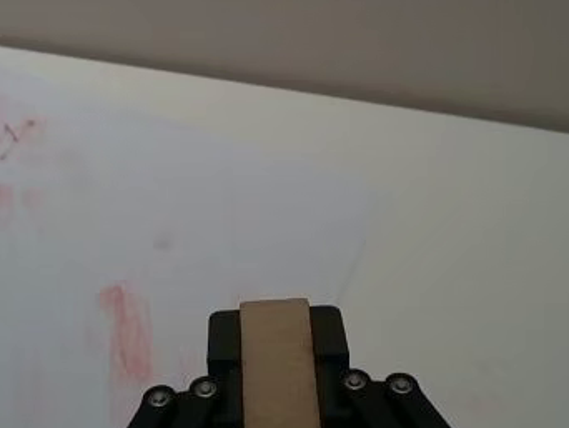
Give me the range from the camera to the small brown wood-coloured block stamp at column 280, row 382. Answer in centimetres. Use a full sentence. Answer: Along the camera's viewing axis, the small brown wood-coloured block stamp at column 280, row 382 is 15.2 centimeters out.
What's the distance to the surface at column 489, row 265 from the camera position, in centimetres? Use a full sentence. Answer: From where the picture was taken, the surface at column 489, row 265 is about 32.9 centimeters away.
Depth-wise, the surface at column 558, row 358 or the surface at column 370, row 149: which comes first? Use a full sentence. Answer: Of the two, the surface at column 558, row 358 and the surface at column 370, row 149, the one nearest the camera is the surface at column 558, row 358.
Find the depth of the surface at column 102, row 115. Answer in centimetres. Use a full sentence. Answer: Measured from the camera, the surface at column 102, row 115 is 39.3 centimeters away.
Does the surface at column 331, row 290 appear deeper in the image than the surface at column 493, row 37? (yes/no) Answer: no
